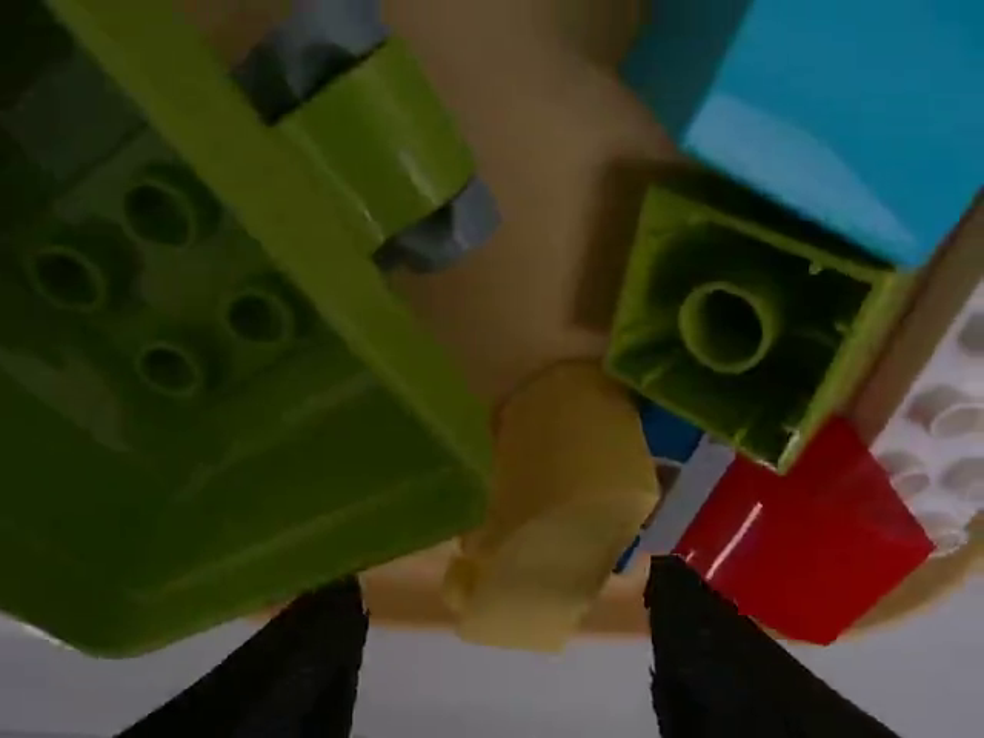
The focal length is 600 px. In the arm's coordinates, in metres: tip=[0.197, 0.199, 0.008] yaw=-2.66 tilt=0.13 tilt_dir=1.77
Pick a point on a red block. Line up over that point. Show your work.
Red block: at (817, 529)
Going straight down, the gripper lands at: (508, 574)
Offset right in the picture ≈ 0.053 m
Offset up in the picture ≈ 0.002 m
Picture right, in the arm's axes = (cos(yaw), sin(yaw)) = (cos(-2.66), sin(-2.66)) = (-0.886, -0.463)
Picture up, in the arm's axes = (-sin(yaw), cos(yaw)) = (0.463, -0.886)
Move = offset right × picture right + offset up × picture up = 0.053 × (-0.886, -0.463) + 0.002 × (0.463, -0.886) = (-0.046, -0.026) m
Goal = tip + move = (0.197, 0.199) + (-0.046, -0.026) = (0.151, 0.173) m
Length of the move = √((-0.046)² + (-0.026)²) = 0.053 m
Lined up already (within 0.02 m)? 0.053 ≥ 0.02, so no
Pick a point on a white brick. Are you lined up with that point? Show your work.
White brick: at (950, 408)
Going straight down, the gripper lands at: (508, 574)
Offset right in the picture ≈ 0.079 m
Offset up in the picture ≈ 0.016 m
Picture right, in the arm's axes = (cos(yaw), sin(yaw)) = (cos(-2.66), sin(-2.66)) = (-0.886, -0.463)
Picture up, in the arm's axes = (-sin(yaw), cos(yaw)) = (0.463, -0.886)
Move = offset right × picture right + offset up × picture up = 0.079 × (-0.886, -0.463) + 0.016 × (0.463, -0.886) = (-0.063, -0.051) m
Goal = tip + move = (0.197, 0.199) + (-0.063, -0.051) = (0.134, 0.148) m
Length of the move = √((-0.063)² + (-0.051)²) = 0.081 m
Lined up (within 0.02 m)? 0.081 ≥ 0.02, so no
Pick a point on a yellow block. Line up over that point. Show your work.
Yellow block: at (557, 501)
Going straight down, the gripper lands at: (508, 574)
Offset right in the picture ≈ 0.007 m
Offset up in the picture ≈ 0.016 m
Picture right, in the arm's axes = (cos(yaw), sin(yaw)) = (cos(-2.66), sin(-2.66)) = (-0.886, -0.463)
Picture up, in the arm's axes = (-sin(yaw), cos(yaw)) = (0.463, -0.886)
Move = offset right × picture right + offset up × picture up = 0.007 × (-0.886, -0.463) + 0.016 × (0.463, -0.886) = (0.001, -0.017) m
Goal = tip + move = (0.197, 0.199) + (0.001, -0.017) = (0.198, 0.182) m
Length of the move = √(0.001² + (-0.017)²) = 0.017 m
Lined up already (within 0.02 m)? 0.017 < 0.02, so yes
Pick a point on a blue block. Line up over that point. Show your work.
Blue block: at (838, 132)
Going straight down, the gripper lands at: (508, 574)
Offset right in the picture ≈ 0.033 m
Offset up in the picture ≈ 0.069 m
Picture right, in the arm's axes = (cos(yaw), sin(yaw)) = (cos(-2.66), sin(-2.66)) = (-0.886, -0.463)
Picture up, in the arm's axes = (-sin(yaw), cos(yaw)) = (0.463, -0.886)
Move = offset right × picture right + offset up × picture up = 0.033 × (-0.886, -0.463) + 0.069 × (0.463, -0.886) = (0.003, -0.076) m
Goal = tip + move = (0.197, 0.199) + (0.003, -0.076) = (0.200, 0.123) m
Length of the move = √(0.003² + (-0.076)²) = 0.076 m
Lined up already (within 0.02 m)? 0.076 ≥ 0.02, so no
